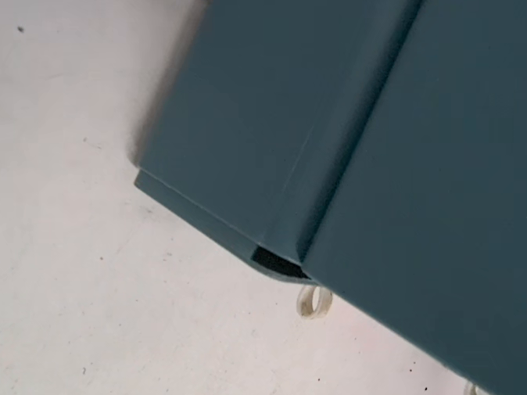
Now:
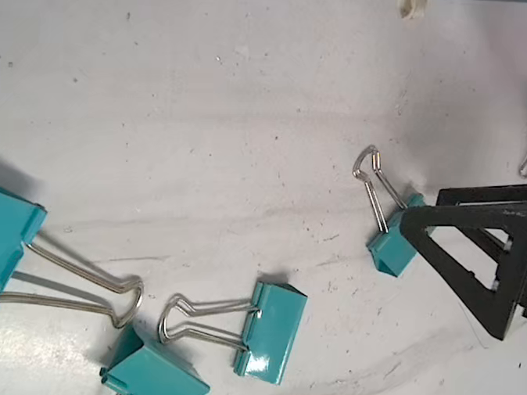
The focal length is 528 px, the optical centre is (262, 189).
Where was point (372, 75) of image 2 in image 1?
out of view
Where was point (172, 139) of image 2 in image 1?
out of view
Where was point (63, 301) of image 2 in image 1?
out of view
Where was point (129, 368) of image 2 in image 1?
out of view
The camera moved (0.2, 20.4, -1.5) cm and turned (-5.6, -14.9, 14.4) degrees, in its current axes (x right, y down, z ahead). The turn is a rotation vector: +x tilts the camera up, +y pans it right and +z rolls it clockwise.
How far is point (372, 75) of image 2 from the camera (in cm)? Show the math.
Same point in image 1: out of view, so can't triangulate
Depth ≈ 31.7 cm
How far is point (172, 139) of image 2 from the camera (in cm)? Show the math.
Same point in image 1: out of view, so can't triangulate
Depth ≈ 24.3 cm
